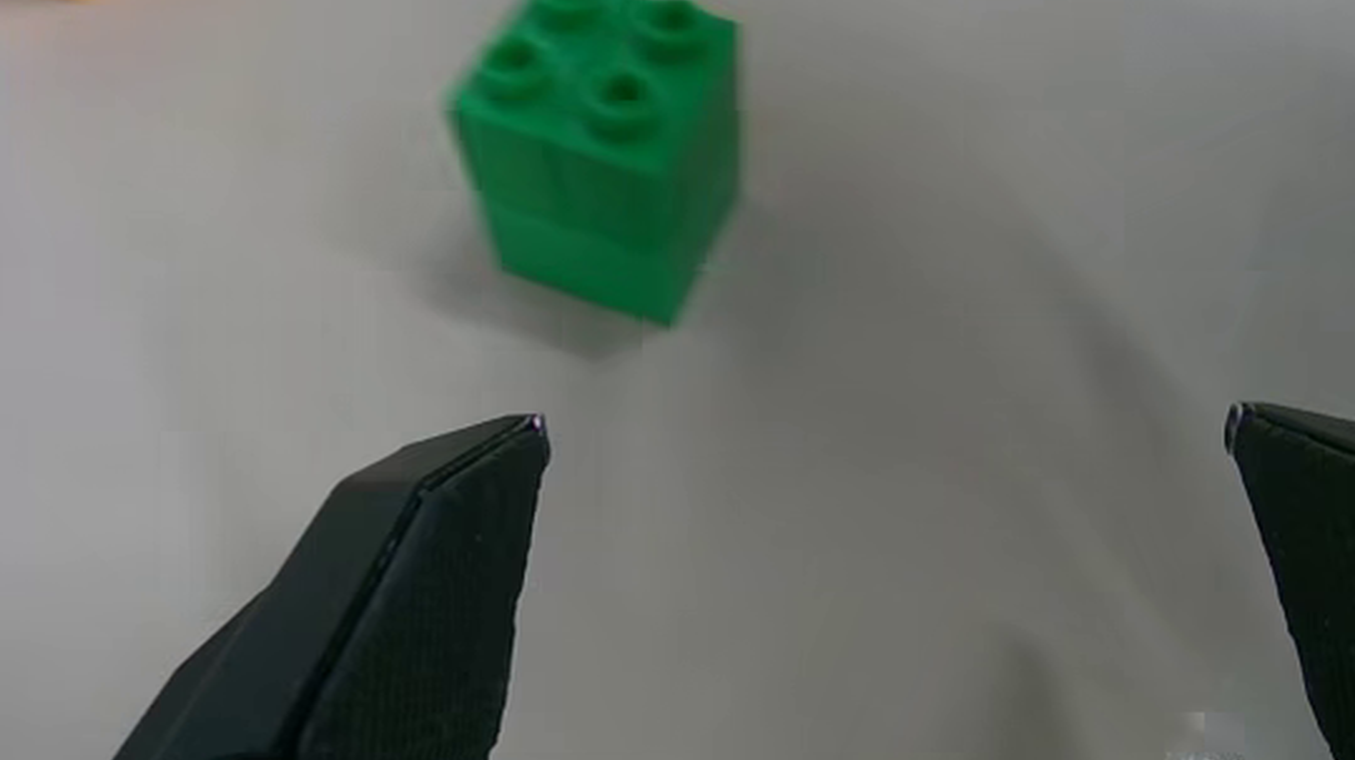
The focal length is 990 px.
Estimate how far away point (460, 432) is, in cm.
9.6
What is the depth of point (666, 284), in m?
0.15
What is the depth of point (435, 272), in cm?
17.0
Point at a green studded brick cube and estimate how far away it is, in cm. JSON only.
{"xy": [593, 114], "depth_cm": 13.3}
